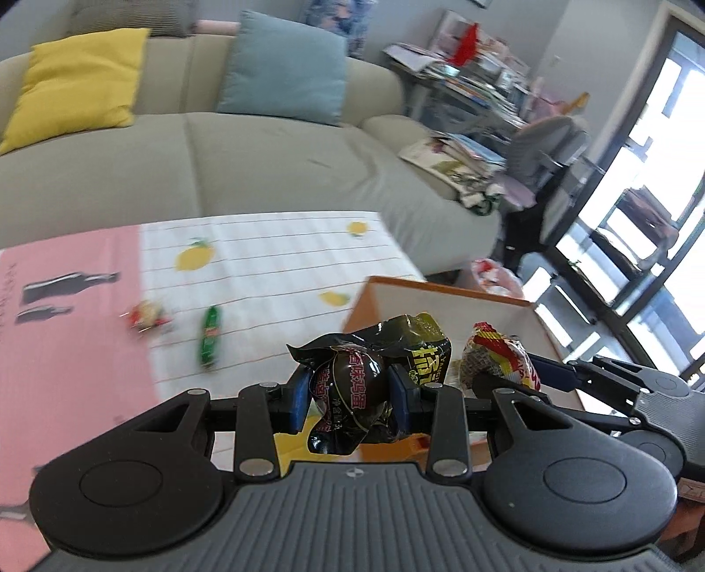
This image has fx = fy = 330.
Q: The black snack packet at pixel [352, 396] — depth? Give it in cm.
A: 13.3 cm
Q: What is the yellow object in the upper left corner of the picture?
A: It is a yellow cushion.
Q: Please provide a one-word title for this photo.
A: Robotics
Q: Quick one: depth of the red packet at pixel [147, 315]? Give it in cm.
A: 34.0 cm
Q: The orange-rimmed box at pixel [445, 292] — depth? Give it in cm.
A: 41.8 cm
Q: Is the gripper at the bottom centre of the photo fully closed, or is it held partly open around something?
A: It is held partly open around an item between its jaws.
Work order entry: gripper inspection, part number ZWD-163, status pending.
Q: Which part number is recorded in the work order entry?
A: ZWD-163
